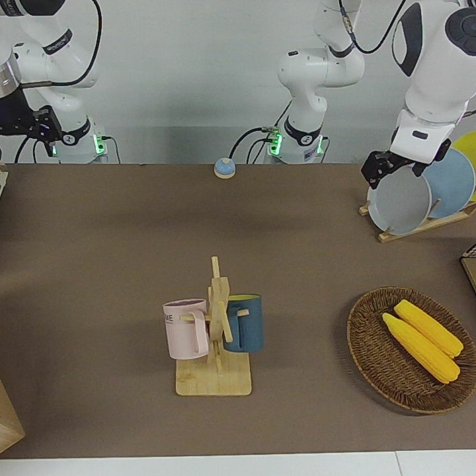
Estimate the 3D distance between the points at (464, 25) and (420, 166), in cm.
32.3
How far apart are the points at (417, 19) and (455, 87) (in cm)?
12.1
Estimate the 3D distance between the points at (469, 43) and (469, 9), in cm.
5.1
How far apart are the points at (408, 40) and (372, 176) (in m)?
0.24
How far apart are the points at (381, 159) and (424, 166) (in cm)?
12.2
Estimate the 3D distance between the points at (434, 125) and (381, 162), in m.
0.12
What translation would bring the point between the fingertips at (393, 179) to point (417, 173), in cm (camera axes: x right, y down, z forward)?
4.3, -1.0, -1.0
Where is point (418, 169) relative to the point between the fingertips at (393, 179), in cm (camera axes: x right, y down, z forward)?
4.1, -1.7, -1.7
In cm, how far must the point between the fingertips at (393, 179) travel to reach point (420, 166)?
5.2
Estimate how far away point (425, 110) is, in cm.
60.6
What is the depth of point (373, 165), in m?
0.74
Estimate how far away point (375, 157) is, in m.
0.73
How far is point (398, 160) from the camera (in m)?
0.74
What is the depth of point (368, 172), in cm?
77.4
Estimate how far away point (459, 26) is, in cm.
51.5
